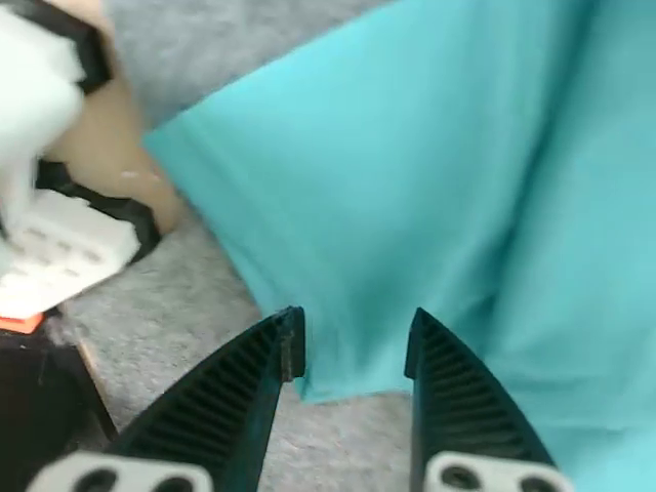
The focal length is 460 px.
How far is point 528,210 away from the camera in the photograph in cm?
14.0

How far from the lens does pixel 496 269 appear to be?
155 mm

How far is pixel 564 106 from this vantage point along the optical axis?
0.399 feet

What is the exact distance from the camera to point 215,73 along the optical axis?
0.12m

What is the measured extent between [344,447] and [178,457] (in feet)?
0.51

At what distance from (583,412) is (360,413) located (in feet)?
0.30

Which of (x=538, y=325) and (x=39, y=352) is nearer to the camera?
(x=538, y=325)

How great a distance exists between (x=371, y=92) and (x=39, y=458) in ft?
0.64

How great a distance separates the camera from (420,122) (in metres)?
0.13

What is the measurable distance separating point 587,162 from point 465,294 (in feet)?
0.19

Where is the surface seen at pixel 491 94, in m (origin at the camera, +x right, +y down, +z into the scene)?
(0.040, -0.040, 0.121)

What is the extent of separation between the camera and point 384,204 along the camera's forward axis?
143 millimetres

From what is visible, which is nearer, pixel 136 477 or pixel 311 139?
pixel 136 477

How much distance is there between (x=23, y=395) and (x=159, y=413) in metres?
0.14

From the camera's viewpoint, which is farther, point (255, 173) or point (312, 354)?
point (312, 354)

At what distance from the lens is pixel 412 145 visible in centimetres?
13.1

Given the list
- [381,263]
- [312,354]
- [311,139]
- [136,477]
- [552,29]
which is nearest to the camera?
[136,477]

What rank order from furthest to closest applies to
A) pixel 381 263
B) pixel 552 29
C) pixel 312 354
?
1. pixel 312 354
2. pixel 381 263
3. pixel 552 29

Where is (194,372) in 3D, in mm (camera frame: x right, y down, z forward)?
(-31, 27, 100)

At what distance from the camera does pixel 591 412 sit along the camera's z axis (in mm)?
186

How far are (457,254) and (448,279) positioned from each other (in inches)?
0.42

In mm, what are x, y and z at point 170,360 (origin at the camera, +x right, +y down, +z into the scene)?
(-70, 48, 194)

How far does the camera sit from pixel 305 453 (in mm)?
225
